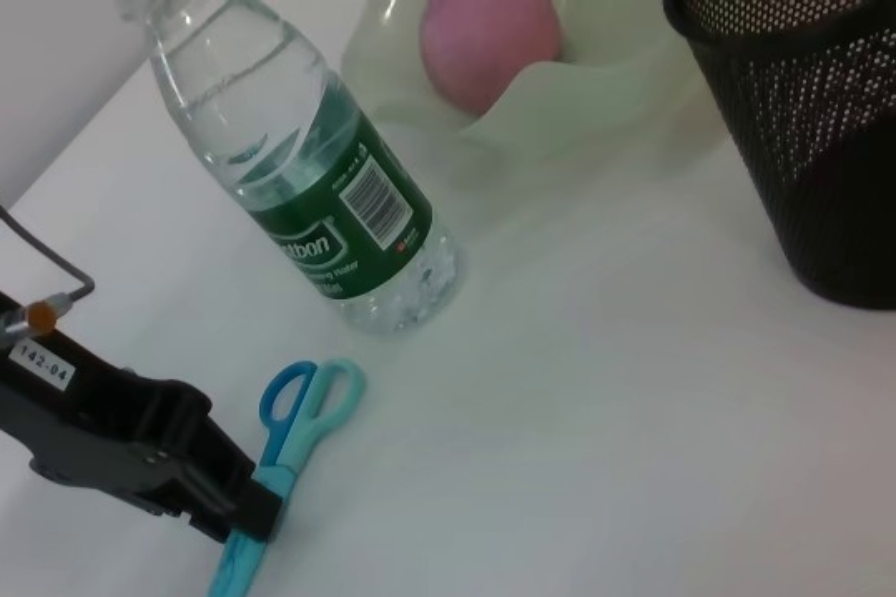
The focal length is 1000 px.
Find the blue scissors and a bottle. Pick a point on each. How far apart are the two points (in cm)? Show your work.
Blue scissors: pixel (276, 476), depth ≈ 40.0 cm
Bottle: pixel (313, 178), depth ≈ 36.3 cm
Difference across the image ≈ 11.1 cm
Depth difference = 40.0 - 36.3 = 3.7 cm
Total distance = √(difference across the image² + depth difference²) = √(11.1² + 3.7²) = 11.7 cm
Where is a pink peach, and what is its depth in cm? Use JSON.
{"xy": [486, 44], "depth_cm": 43.3}
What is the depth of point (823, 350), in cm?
30.2
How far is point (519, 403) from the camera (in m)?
0.360
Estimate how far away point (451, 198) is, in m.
0.461
